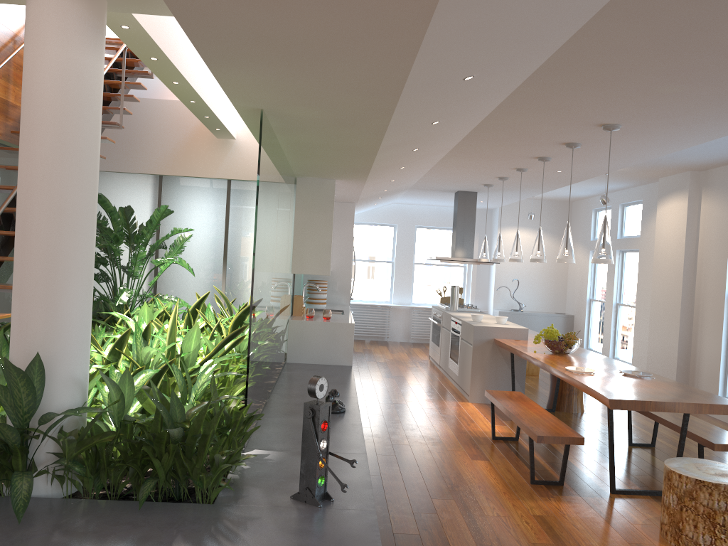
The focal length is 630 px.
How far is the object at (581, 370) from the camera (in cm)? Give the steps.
Edge pixels: (565, 368), (594, 371)
Physical span ≈ 22.7 cm
Span in pixels = √((594 - 565)² + (371 - 368)²) = 29 px
Depth = focal length · physical span / span in pixels = 630 · 22.7 / 29 = 493.1 cm
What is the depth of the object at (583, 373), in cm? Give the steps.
Edge pixels: (573, 373), (594, 374)
Physical span ≈ 15.9 cm
Span in pixels = √((594 - 573)² + (374 - 373)²) = 21 px
Depth = focal length · physical span / span in pixels = 630 · 15.9 / 21 = 477.0 cm
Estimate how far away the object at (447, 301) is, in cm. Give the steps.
Edge pixels: (439, 300), (464, 302)
Physical span ≈ 37.3 cm
Span in pixels = √((464 - 439)² + (302 - 300)²) = 25 px
Depth = focal length · physical span / span in pixels = 630 · 37.3 / 25 = 940.0 cm
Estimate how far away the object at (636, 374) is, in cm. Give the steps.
Edge pixels: (620, 371), (652, 376)
Physical span ≈ 24.6 cm
Span in pixels = √((652 - 620)² + (376 - 371)²) = 32 px
Depth = focal length · physical span / span in pixels = 630 · 24.6 / 32 = 484.3 cm
